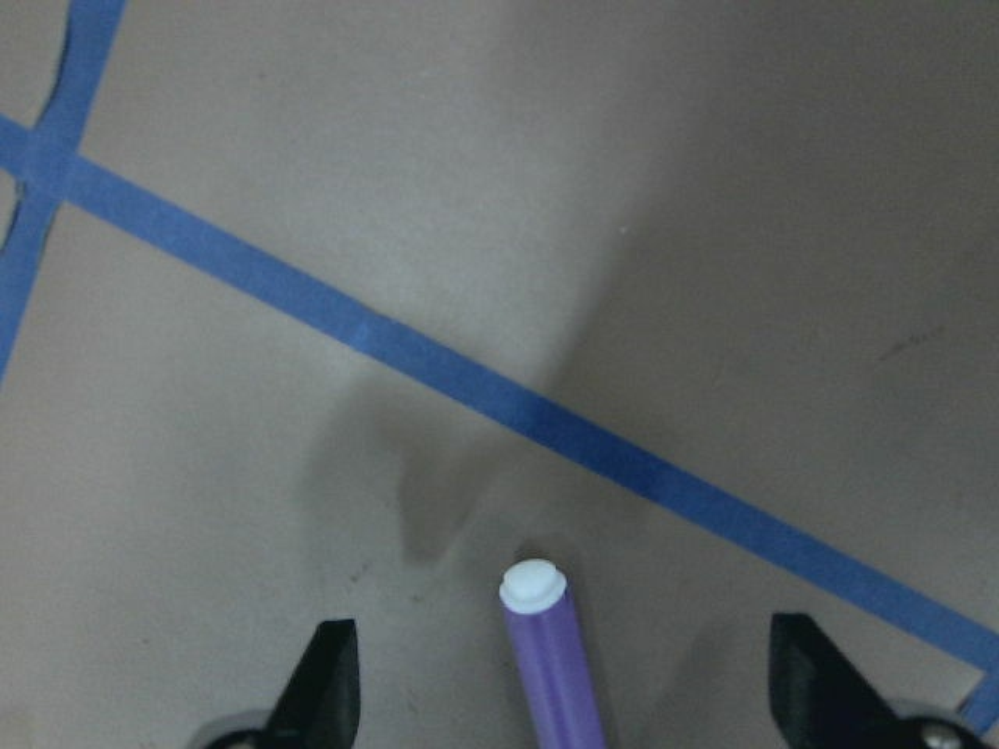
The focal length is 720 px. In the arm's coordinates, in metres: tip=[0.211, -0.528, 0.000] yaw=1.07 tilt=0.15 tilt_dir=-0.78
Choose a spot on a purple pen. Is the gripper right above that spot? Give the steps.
Purple pen: at (539, 609)
Where the gripper would land: (559, 635)
Error right in the picture ≈ -0.004 m
Error up in the picture ≈ 0.008 m
Picture right, in the arm's axes = (cos(yaw), sin(yaw)) = (cos(1.07), sin(1.07)) = (0.480, 0.877)
Picture up, in the arm's axes = (-sin(yaw), cos(yaw)) = (-0.877, 0.480)
Move = error right · picture right + error up · picture up = -0.004 · (0.480, 0.877) + 0.008 · (-0.877, 0.480) = (-0.009, 0.000) m
Goal = tip + move = (0.211, -0.528) + (-0.009, 0.000) = (0.202, -0.528) m
Length of the move = √((-0.009)² + 0.000²) = 0.009 m
Lined up (within 0.02 m)? 0.009 < 0.02, so yes
